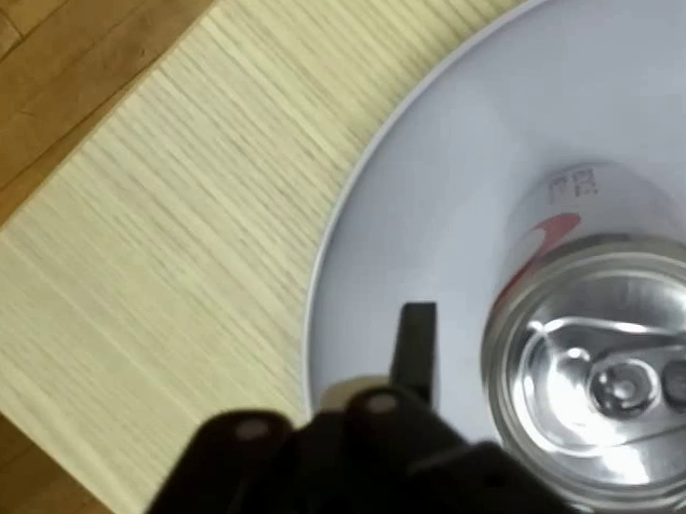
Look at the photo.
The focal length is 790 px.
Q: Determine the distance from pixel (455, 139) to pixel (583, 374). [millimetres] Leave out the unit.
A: 111
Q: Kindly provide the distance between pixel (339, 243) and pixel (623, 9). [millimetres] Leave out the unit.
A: 109
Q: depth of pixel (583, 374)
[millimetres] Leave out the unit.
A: 142
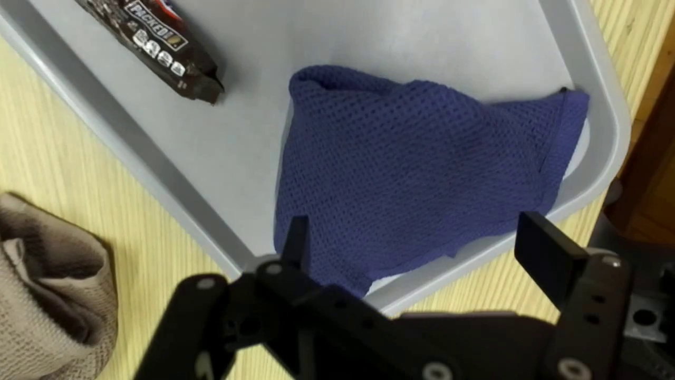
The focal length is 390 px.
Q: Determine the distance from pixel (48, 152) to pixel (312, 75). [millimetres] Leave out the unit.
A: 195
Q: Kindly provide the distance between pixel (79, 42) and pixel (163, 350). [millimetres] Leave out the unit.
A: 235
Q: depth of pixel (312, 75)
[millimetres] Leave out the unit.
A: 233
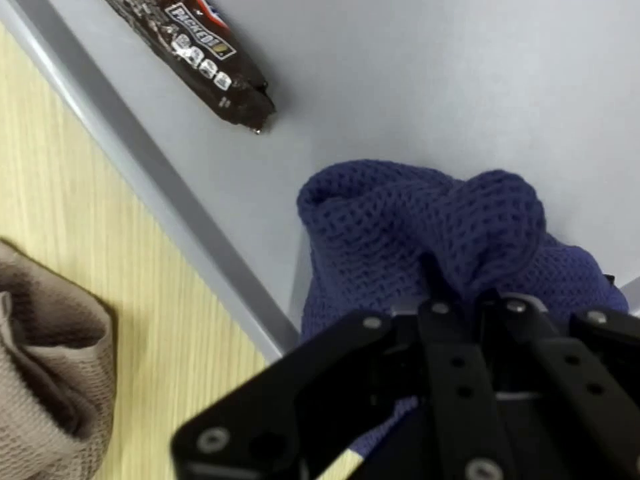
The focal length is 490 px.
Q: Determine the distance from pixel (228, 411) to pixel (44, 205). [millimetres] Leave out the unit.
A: 245
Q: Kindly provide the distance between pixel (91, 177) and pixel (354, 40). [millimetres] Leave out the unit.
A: 164
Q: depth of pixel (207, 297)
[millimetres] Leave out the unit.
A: 298
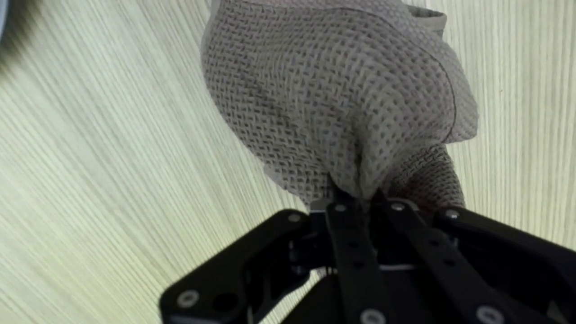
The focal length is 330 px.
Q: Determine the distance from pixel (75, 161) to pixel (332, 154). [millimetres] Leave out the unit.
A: 223
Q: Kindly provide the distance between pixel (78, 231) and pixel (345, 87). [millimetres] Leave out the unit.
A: 278
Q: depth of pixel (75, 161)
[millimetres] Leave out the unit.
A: 259
